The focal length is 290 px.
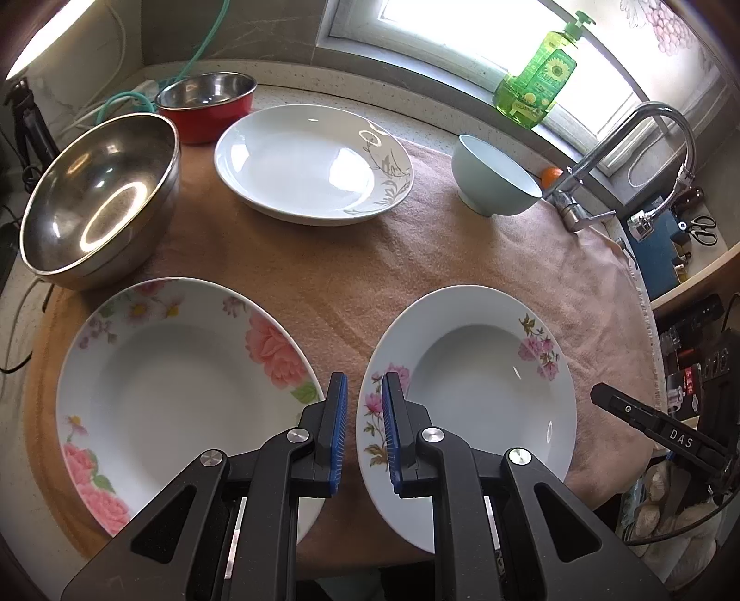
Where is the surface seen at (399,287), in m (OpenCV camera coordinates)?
(0.027, -0.015, 0.220)

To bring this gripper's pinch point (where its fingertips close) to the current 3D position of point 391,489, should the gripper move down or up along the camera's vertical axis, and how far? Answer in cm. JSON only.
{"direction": "down", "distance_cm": 6.9}

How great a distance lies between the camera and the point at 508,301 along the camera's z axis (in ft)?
0.708

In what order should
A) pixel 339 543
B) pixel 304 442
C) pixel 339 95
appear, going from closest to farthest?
pixel 304 442 → pixel 339 543 → pixel 339 95

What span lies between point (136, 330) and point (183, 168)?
0.165 meters

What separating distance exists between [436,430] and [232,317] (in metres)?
0.124

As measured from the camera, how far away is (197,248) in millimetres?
184

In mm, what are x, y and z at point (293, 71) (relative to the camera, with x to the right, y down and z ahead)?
(-118, -392, 340)

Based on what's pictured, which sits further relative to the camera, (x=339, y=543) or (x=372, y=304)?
(x=372, y=304)

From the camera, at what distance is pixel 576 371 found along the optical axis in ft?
0.802

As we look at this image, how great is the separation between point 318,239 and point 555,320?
0.260 metres

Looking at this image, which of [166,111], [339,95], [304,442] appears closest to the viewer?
[304,442]

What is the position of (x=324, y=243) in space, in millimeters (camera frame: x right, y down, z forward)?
(-31, -49, 214)

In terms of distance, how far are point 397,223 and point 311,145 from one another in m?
0.128

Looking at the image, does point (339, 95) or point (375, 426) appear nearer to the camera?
point (375, 426)

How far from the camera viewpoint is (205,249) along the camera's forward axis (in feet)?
0.607

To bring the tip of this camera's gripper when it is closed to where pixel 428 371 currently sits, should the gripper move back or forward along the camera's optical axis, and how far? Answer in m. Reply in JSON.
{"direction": "forward", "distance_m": 0.054}

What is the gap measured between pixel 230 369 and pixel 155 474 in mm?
90

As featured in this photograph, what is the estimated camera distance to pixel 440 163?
31.2cm

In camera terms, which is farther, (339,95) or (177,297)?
(339,95)

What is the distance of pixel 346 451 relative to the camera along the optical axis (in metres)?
0.163

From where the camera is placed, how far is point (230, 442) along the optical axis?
0.144 metres

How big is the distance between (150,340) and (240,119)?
0.214 meters

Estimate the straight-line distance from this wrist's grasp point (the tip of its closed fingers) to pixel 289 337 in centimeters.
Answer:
4.8

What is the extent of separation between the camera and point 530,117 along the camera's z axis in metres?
0.355

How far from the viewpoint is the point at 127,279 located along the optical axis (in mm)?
158

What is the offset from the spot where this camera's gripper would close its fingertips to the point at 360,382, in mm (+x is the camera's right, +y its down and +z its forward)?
(-3, 15, 53)
